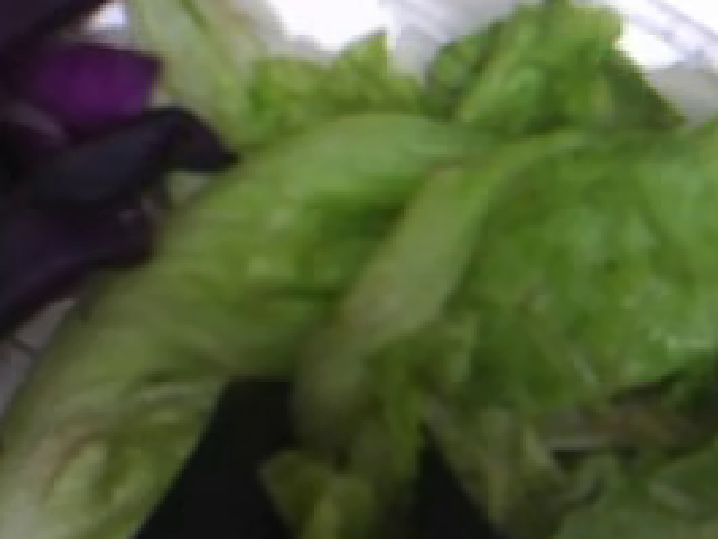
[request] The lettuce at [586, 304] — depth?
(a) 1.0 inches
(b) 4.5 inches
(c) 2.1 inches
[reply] b
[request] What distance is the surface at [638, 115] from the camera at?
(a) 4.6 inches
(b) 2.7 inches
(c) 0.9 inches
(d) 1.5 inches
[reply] a
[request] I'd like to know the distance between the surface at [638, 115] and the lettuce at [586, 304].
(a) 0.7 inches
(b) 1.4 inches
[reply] a
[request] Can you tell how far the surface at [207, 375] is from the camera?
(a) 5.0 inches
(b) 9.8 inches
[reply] a
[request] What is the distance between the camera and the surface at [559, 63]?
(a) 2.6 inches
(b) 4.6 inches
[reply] b
